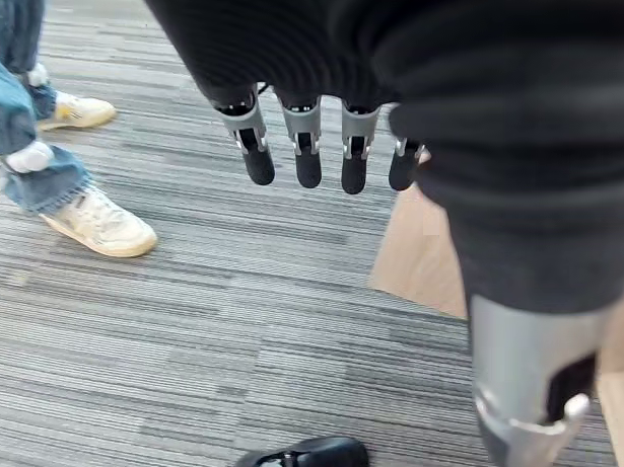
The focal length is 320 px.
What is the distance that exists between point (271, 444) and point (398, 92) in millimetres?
465

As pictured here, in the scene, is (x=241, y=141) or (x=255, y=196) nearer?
(x=241, y=141)

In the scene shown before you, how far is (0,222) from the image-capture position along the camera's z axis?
64.3cm

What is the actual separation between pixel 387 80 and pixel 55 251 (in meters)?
0.725

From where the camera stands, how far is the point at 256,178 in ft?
0.573

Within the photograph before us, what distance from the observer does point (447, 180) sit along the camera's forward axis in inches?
2.48

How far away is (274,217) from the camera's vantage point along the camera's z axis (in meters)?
0.653

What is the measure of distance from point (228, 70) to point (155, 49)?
1.260m

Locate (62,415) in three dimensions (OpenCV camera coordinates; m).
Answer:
(-0.343, 0.252, 0.429)

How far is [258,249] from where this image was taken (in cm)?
60.1

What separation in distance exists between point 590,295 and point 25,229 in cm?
83.7

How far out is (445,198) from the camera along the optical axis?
6.5cm

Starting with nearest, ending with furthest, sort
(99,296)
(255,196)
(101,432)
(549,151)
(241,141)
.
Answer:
(549,151)
(241,141)
(101,432)
(99,296)
(255,196)

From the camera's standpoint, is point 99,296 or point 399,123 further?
point 99,296

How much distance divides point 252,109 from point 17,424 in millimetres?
574

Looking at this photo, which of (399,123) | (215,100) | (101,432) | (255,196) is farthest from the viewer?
(255,196)

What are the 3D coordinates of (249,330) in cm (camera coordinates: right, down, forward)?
(-10.0, 15.6, 49.9)

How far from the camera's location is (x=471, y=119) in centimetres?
5.4

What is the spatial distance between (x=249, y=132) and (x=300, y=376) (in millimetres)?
406

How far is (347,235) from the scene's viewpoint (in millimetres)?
619

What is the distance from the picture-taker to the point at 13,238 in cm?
61.7

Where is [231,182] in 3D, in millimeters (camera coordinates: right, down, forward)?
(-177, -111, 718)

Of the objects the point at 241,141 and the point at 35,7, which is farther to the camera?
the point at 35,7
